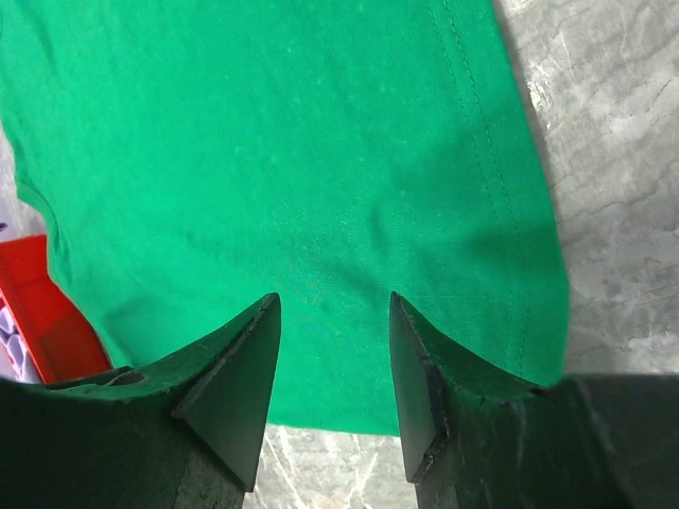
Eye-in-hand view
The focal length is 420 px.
Which is farther out, the surface at x=55, y=262 or the surface at x=601, y=237?
Answer: The surface at x=55, y=262
Work out how far the surface at x=62, y=200 is from the camera's viewpoint.
Answer: Approximately 48.3 cm
Judge whether the surface at x=560, y=344 lies more than 8.1 cm away from the camera. (Y/N)
Answer: Y
Of the two, the surface at x=157, y=22 and the surface at x=253, y=404, which is closest to the camera?
Answer: The surface at x=253, y=404
